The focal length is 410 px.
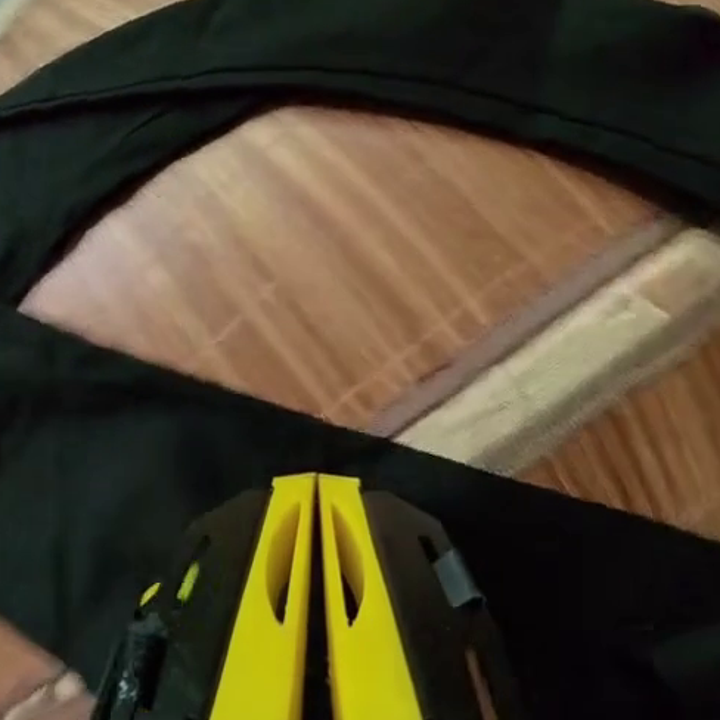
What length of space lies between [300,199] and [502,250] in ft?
0.340

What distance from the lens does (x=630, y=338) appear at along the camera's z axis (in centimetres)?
17.9

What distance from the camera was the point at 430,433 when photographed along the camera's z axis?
0.191 m

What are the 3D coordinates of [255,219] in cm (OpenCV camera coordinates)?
(-5.4, -7.8, 22.2)

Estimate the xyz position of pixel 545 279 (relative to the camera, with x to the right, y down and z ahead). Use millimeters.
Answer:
(86, -42, 191)

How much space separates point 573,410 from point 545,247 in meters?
0.078

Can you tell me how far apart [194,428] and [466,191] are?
18.5 cm

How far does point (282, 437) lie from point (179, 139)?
0.645 feet

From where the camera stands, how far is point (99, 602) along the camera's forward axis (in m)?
0.208

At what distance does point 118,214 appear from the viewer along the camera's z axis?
0.242 meters

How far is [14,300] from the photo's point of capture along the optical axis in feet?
0.826

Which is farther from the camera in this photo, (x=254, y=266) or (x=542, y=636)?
(x=254, y=266)

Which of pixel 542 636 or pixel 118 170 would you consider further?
pixel 118 170

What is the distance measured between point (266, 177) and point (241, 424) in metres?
0.136

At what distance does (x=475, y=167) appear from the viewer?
8.06 inches

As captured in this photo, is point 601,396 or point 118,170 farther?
point 118,170

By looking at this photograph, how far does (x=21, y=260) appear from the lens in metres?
0.252

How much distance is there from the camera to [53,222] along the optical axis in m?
0.248

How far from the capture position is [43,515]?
0.745 ft

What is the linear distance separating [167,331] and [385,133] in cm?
15.9

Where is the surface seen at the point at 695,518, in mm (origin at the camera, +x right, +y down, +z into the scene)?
(171, 63, 160)
